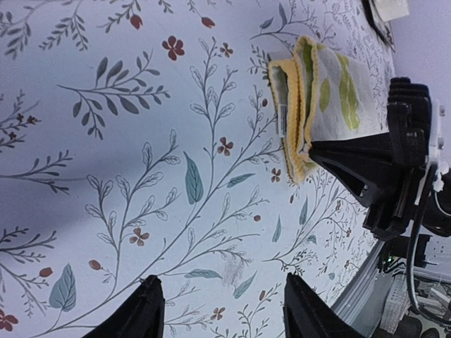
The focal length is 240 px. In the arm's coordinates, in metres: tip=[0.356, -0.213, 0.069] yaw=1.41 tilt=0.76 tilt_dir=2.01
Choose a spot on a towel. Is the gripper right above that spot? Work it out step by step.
Towel: pixel (325, 115)
Going straight down, the gripper lands at: (160, 242)
Offset right in the picture ≈ 0.181 m
Offset up in the picture ≈ 0.098 m
Picture right, in the arm's axes = (cos(yaw), sin(yaw)) = (cos(1.41), sin(1.41)) = (0.160, 0.987)
Picture up, in the arm's axes = (-sin(yaw), cos(yaw)) = (-0.987, 0.160)
Move = offset right · picture right + offset up · picture up = 0.181 · (0.160, 0.987) + 0.098 · (-0.987, 0.160) = (-0.068, 0.194) m
Target = tip + move = (0.356, -0.213) + (-0.068, 0.194) = (0.288, -0.019) m
Distance to move = √((-0.068)² + 0.194²) = 0.206 m
Lined up (within 0.02 m)? 0.206 ≥ 0.02, so no
